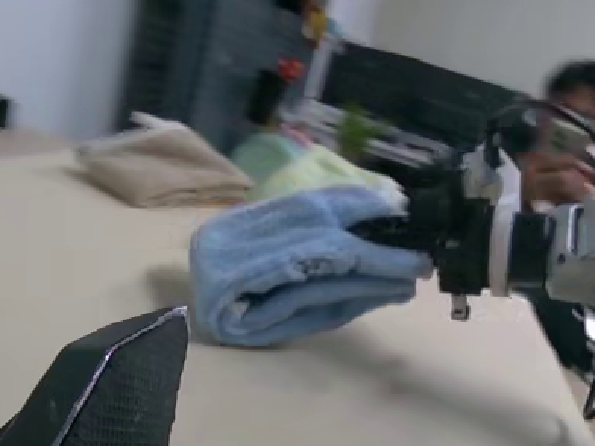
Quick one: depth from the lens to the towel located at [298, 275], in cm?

It's roughly 36.6cm from the lens.

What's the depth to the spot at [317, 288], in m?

Somewhere near 0.371m.

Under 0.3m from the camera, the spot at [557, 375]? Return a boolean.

False

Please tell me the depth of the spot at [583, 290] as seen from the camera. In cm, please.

I'd say 34.2cm.

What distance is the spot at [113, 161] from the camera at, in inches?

That's 25.4in.

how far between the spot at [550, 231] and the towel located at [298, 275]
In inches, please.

My estimate is 6.1in.

